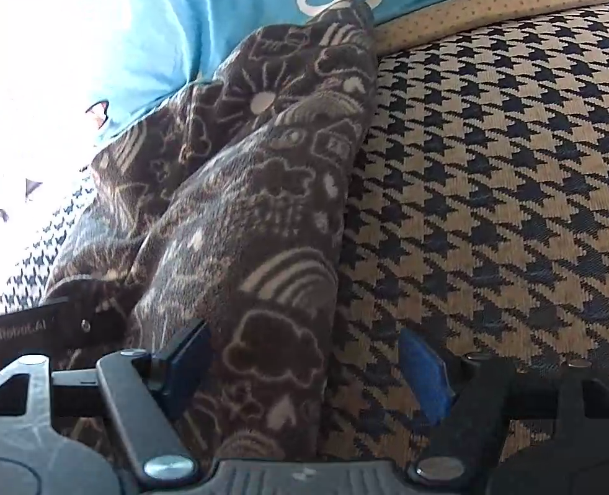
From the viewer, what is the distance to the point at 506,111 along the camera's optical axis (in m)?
0.238

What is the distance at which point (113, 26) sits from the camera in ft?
1.361

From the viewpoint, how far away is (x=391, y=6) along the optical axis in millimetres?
329

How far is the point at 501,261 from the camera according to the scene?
192 millimetres

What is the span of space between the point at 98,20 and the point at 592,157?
1.542 feet

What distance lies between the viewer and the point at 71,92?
485 mm

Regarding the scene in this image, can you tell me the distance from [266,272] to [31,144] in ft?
1.813

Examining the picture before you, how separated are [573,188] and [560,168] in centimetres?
1.4

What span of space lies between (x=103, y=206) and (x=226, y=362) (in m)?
0.184

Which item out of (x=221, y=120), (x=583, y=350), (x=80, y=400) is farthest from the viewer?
(x=221, y=120)

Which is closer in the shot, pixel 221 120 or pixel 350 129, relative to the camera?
pixel 350 129

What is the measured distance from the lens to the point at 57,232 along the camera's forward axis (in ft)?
1.334

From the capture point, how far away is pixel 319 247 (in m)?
0.197

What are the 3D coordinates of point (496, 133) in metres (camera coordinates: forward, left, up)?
(0.233, -0.106, 0.061)

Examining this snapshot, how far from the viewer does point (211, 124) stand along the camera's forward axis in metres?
0.274

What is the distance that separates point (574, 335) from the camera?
157 mm

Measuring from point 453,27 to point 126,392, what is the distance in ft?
1.063

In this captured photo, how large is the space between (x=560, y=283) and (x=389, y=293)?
78 millimetres

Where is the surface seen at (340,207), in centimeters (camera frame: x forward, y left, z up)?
(21.4, -1.7, 1.9)

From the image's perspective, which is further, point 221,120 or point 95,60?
point 95,60

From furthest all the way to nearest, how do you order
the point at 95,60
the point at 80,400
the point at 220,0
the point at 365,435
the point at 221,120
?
the point at 95,60
the point at 220,0
the point at 221,120
the point at 365,435
the point at 80,400

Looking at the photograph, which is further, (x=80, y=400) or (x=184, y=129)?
(x=184, y=129)

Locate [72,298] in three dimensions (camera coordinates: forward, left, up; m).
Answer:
(0.220, 0.121, -0.028)
